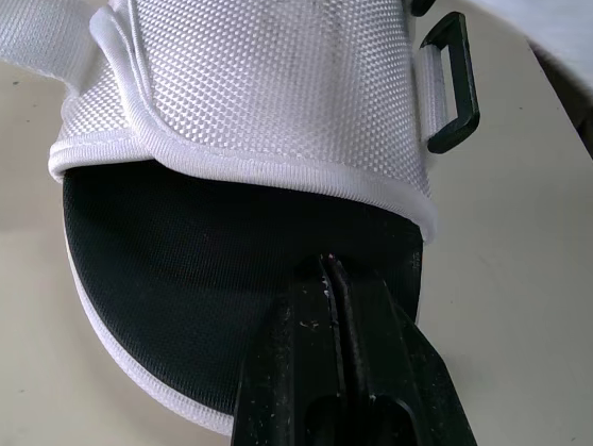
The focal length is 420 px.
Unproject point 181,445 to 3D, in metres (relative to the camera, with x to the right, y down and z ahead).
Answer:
(-0.026, 0.050, 0.089)

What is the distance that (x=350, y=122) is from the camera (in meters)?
0.09

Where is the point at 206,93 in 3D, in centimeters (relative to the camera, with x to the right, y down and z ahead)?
(-2.0, -2.9, 9.3)

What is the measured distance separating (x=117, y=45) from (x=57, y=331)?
2.84 inches

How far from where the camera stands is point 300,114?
0.296 feet

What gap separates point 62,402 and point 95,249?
0.04 metres

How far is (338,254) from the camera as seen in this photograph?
104 millimetres

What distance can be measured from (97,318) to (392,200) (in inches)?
2.98

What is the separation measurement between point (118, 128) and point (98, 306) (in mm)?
43

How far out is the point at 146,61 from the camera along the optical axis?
0.318 ft

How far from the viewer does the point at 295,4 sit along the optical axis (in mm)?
98

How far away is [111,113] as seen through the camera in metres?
0.10

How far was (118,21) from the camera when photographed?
0.336ft

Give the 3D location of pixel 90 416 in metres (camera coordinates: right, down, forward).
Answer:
(-0.048, 0.045, 0.092)

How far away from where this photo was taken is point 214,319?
0.10 meters

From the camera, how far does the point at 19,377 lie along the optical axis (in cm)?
9.6

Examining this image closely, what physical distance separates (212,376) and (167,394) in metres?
0.01

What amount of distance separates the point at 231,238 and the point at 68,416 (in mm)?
56
